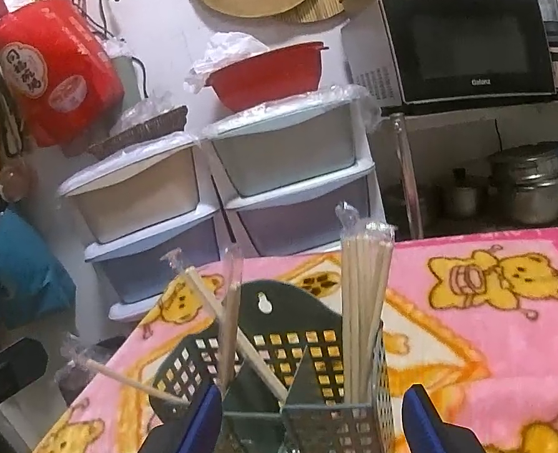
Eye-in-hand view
### Depth of the basket at column 309, row 418 from the viewer? Use a full sentence.
The picture puts the basket at column 309, row 418 at a depth of 22.2 centimetres.

### Estimate the camera's range to the spot at column 224, row 212. Use a full sentence.
Looking through the camera, the spot at column 224, row 212 is about 89.2 centimetres away.

### Which of the spot at column 163, row 87 and the spot at column 72, row 208 is at the front, depth-wise? Use a full sentence.
Between the spot at column 72, row 208 and the spot at column 163, row 87, the nearer to the camera turns out to be the spot at column 72, row 208.

### What distance separates the spot at column 178, row 307 from the camera? Use a full sentence.
Along the camera's viewing axis, the spot at column 178, row 307 is 68.0 centimetres out.

### The spot at column 523, row 65 and the spot at column 100, row 41: which is further from the camera? Use a full sentence.
Between the spot at column 100, row 41 and the spot at column 523, row 65, the one that lies farther from the camera is the spot at column 100, row 41.

### What is the depth value of the spot at column 254, row 36? Use a full sentence.
As far as I can tell, the spot at column 254, row 36 is 103.7 centimetres from the camera.

### Compute the norm of the vector from the spot at column 100, row 41 to the basket at column 309, row 418. Use a full sentence.
The estimated distance from the basket at column 309, row 418 to the spot at column 100, row 41 is 109.7 centimetres.

